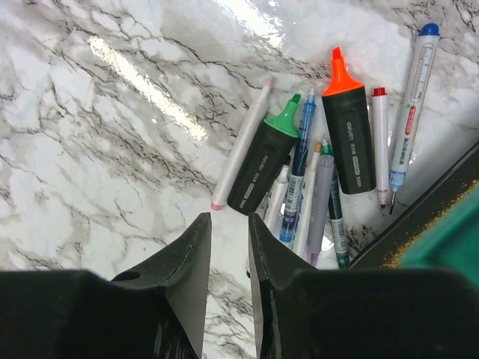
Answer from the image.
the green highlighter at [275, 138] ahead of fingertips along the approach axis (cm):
7.4
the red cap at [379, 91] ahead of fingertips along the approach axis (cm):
8.6
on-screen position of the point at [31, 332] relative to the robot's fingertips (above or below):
below
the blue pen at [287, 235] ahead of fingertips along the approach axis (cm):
3.6
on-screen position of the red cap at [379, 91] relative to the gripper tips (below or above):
above
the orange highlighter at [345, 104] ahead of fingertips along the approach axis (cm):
7.9
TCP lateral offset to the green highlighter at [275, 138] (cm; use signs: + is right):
+3.0
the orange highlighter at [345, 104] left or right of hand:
right
